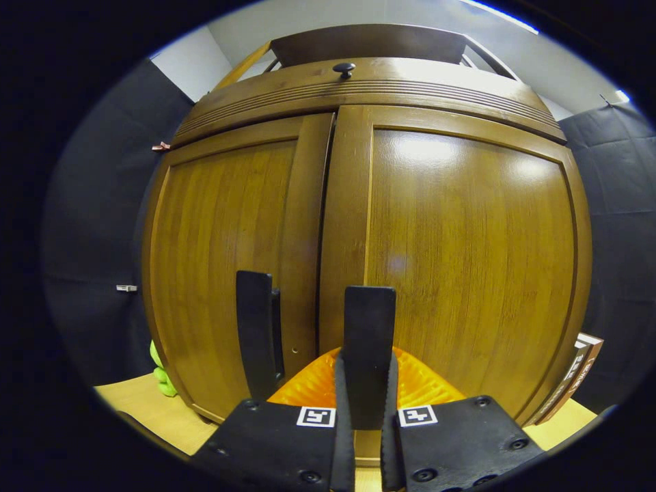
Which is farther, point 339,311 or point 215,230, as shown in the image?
point 215,230

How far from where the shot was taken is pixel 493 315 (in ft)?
0.428

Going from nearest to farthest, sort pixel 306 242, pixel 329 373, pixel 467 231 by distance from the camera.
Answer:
pixel 329 373 < pixel 467 231 < pixel 306 242

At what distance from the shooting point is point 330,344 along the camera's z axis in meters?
0.163

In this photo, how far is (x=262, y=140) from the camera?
0.674 feet

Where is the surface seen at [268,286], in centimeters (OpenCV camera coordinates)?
(-4.3, 3.2, 15.0)

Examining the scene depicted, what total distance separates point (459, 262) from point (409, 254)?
0.040 m

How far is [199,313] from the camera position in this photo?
21.2 centimetres

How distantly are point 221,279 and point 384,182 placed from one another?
0.186 metres

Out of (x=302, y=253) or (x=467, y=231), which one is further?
(x=302, y=253)

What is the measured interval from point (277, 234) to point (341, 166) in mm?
85

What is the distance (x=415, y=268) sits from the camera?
0.498ft

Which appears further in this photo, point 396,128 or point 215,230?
point 215,230

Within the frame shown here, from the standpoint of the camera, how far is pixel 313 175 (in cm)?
18.5

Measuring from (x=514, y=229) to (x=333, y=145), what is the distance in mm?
176

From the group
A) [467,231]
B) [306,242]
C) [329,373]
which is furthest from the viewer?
[306,242]

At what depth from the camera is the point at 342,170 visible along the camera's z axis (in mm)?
171

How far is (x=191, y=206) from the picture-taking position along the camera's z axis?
224 millimetres

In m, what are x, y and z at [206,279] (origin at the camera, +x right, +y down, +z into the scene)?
(-0.133, 0.040, 0.210)

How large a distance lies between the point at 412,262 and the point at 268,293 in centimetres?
10.8

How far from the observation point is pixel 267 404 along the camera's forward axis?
0.217ft

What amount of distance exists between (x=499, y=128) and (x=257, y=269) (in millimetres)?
281

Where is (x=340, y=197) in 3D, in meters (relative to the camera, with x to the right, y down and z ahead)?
(0.009, -0.043, 0.170)
